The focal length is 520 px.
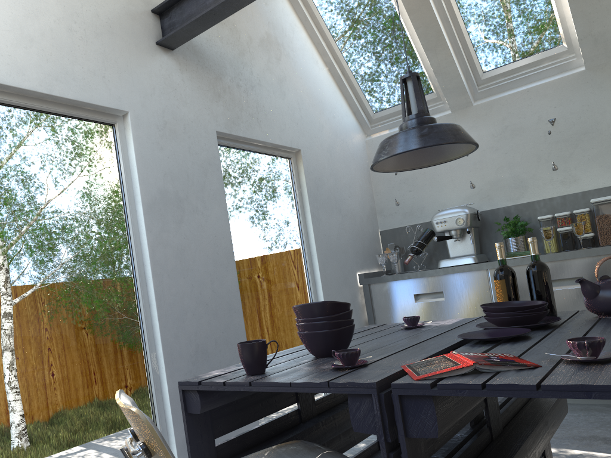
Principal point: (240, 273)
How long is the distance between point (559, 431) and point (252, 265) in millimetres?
2117

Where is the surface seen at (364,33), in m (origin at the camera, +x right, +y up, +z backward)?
(1.06, 2.02, -4.39)

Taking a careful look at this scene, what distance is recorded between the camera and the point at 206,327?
3049 millimetres

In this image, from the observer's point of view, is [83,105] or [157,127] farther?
[157,127]

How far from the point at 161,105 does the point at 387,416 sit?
7.52 feet

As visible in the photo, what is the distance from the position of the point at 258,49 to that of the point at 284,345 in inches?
85.7

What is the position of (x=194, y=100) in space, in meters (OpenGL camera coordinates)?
(-0.28, 1.07, -3.24)

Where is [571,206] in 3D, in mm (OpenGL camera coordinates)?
(2506, 511, -3951)

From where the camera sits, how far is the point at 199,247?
3.10 m

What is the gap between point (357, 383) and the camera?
4.58 ft

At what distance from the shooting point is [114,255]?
2.74 metres

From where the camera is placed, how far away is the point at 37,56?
245 centimetres

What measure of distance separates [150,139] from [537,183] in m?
3.07

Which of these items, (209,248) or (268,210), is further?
(268,210)

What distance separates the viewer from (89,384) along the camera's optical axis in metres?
2.52

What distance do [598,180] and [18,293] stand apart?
158 inches

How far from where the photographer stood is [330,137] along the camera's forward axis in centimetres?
450

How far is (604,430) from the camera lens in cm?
303

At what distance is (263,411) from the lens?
218cm

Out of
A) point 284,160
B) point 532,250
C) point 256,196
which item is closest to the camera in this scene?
point 532,250

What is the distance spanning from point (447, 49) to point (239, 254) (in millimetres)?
2386

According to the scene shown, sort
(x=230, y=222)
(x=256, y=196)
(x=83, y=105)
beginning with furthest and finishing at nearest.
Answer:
1. (x=256, y=196)
2. (x=230, y=222)
3. (x=83, y=105)

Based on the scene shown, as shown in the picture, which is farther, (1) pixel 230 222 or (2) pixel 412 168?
(1) pixel 230 222
